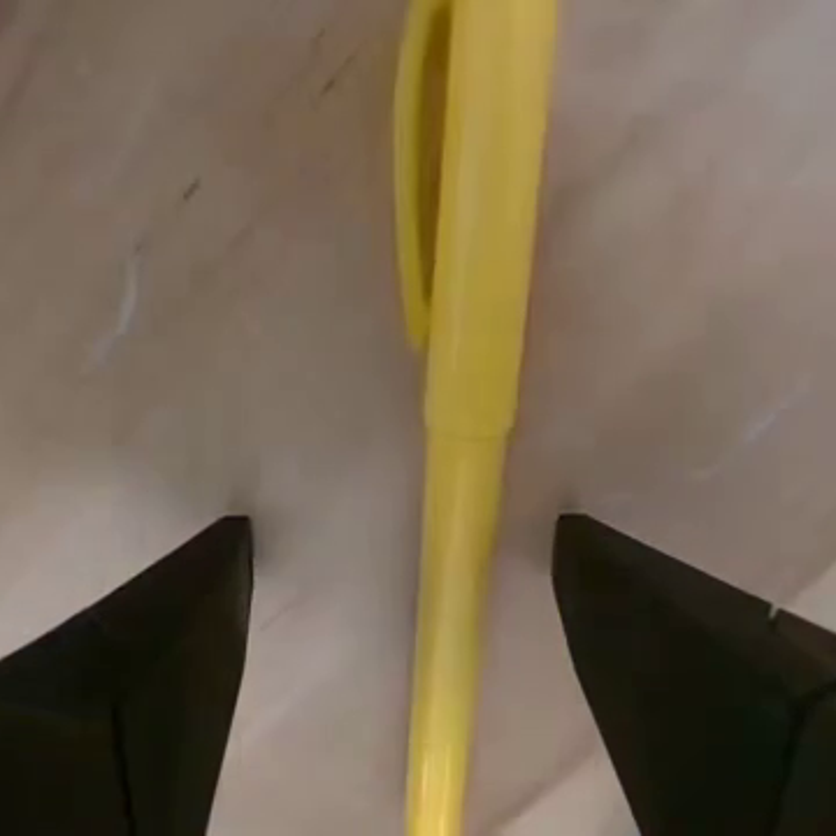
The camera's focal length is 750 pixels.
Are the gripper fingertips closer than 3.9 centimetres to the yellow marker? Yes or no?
No.
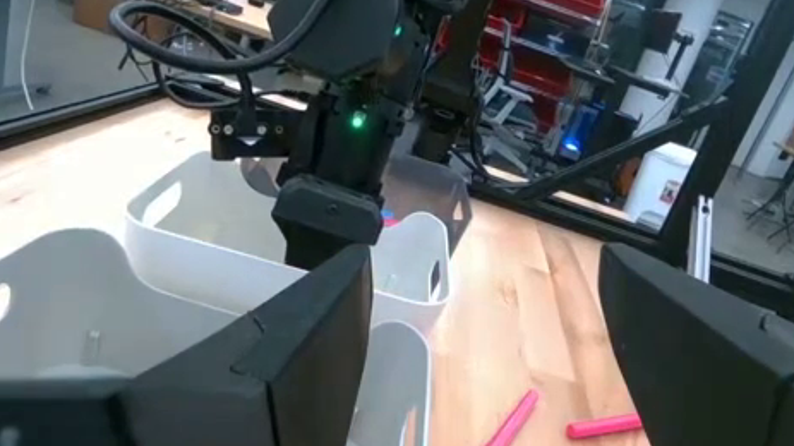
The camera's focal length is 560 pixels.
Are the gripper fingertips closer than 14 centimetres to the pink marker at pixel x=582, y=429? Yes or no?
No.
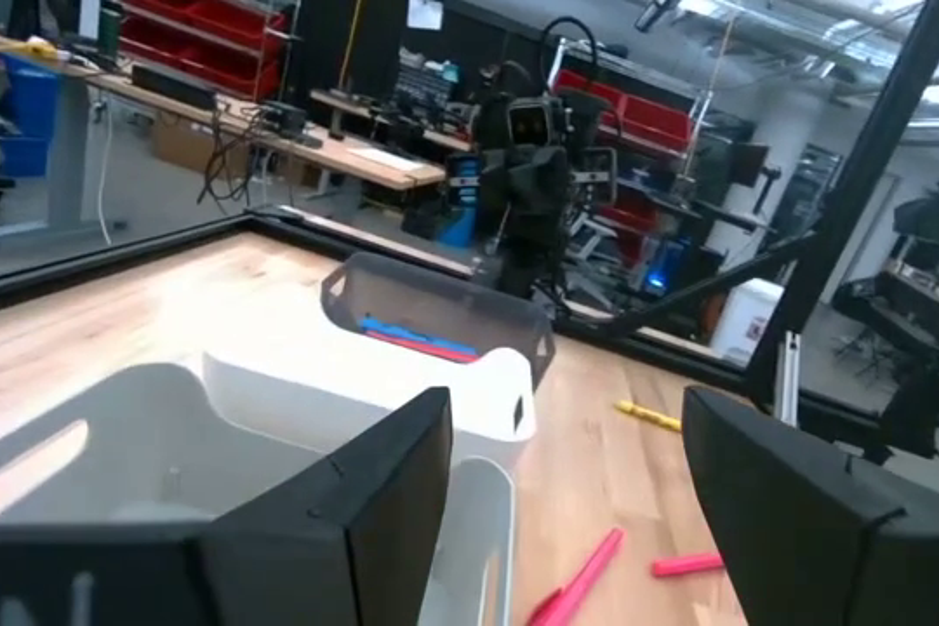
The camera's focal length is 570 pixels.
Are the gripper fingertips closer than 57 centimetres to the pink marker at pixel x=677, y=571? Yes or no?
Yes.
